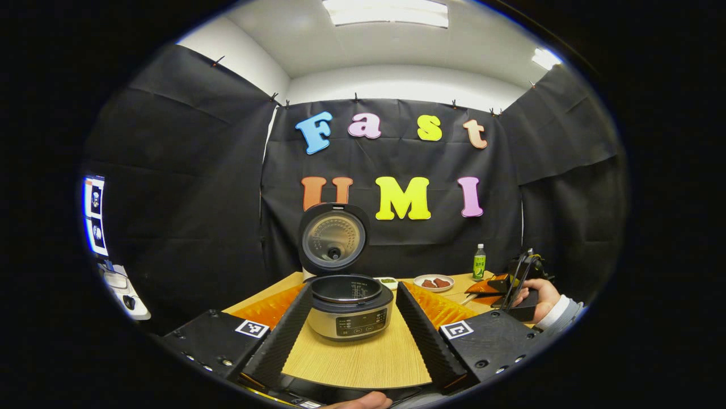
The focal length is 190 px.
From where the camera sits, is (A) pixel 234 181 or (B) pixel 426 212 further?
(B) pixel 426 212

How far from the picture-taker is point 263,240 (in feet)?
3.370

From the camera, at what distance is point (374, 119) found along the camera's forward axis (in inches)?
45.61

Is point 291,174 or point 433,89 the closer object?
point 291,174

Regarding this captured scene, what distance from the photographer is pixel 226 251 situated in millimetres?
765

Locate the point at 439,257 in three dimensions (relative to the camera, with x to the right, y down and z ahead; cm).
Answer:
(49.7, 36.9, 105.8)

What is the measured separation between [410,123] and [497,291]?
1.264 meters

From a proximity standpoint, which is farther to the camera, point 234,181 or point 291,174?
point 291,174

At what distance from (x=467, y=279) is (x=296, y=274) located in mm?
930

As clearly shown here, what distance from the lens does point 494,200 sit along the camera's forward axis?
40.50 inches

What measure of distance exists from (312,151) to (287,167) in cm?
20.2

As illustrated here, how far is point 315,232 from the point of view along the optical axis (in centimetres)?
51.4

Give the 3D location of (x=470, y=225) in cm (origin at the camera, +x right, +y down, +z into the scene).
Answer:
(71.5, 13.9, 104.9)

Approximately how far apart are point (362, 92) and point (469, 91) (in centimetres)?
131.0

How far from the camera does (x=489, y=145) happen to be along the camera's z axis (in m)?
1.081

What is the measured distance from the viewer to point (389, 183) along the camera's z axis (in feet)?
3.775

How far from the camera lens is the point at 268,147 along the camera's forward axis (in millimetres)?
1095

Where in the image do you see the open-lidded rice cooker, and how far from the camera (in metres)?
(350, 307), 0.334 metres
